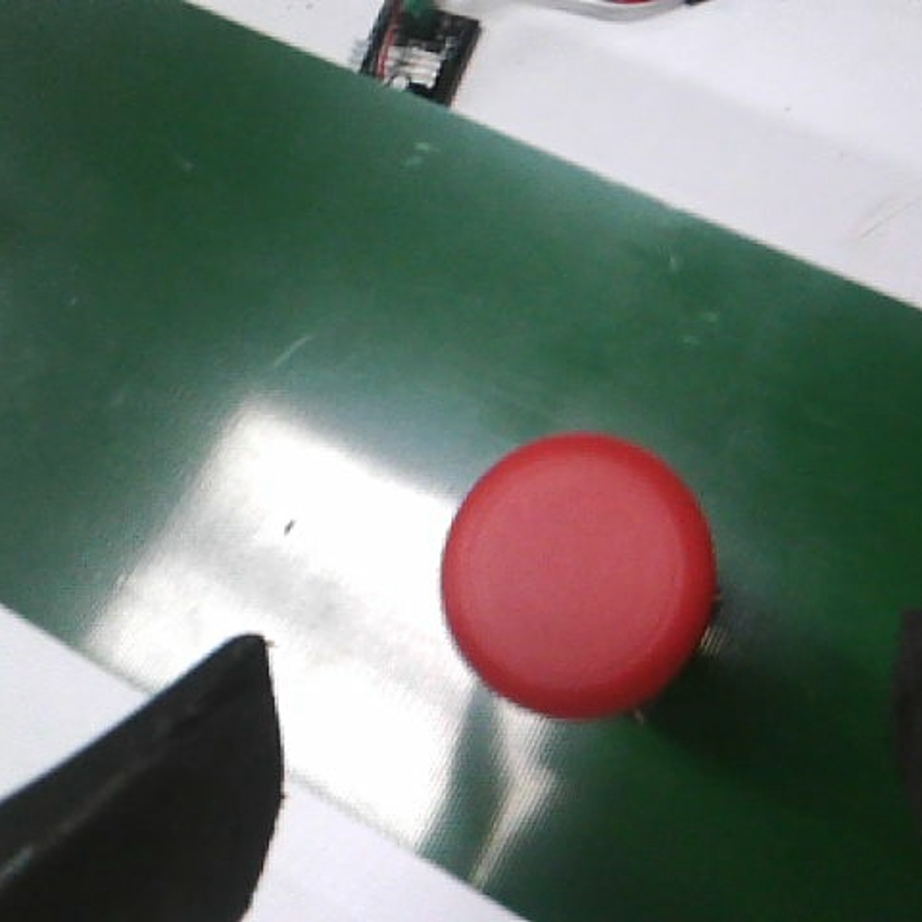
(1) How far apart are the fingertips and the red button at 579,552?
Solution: 0.8 in
